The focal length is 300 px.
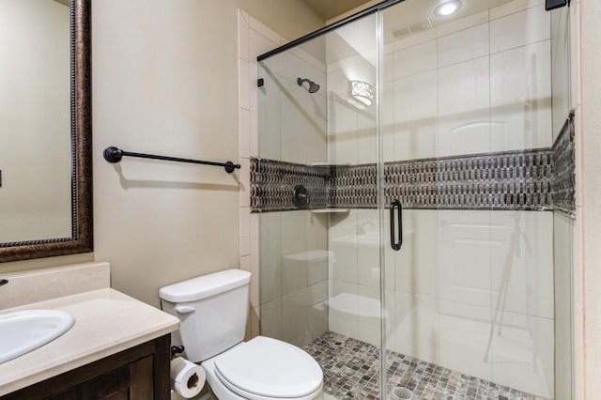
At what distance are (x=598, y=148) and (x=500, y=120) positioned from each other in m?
1.00

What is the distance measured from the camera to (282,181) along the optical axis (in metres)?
2.00

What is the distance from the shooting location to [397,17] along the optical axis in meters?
1.74

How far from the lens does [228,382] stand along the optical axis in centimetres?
120

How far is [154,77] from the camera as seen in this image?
1398 mm

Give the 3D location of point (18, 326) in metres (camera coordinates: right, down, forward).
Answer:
(-0.84, 0.37, 0.89)

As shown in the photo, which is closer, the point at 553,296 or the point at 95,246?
the point at 95,246

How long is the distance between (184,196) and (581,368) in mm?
1725

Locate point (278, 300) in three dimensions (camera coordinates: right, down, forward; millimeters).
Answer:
(-148, 675, 2002)

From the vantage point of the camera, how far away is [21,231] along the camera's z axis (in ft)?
3.42

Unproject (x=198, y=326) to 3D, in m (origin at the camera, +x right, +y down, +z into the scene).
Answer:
(-0.45, 0.56, 1.33)

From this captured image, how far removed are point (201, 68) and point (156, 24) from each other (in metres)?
0.27

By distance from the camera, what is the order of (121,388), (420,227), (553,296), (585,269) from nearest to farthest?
(121,388)
(585,269)
(553,296)
(420,227)

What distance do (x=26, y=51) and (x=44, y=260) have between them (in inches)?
29.5

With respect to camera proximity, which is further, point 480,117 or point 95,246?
point 480,117

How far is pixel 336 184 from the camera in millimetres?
2127

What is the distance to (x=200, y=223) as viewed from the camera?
1.59 metres

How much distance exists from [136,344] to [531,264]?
194cm

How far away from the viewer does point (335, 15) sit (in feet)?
8.29

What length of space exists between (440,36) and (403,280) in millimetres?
1634

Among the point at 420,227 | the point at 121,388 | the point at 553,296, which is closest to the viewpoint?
the point at 121,388

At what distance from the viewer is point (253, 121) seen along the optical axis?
189 cm

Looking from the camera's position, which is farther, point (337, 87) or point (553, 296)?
point (337, 87)
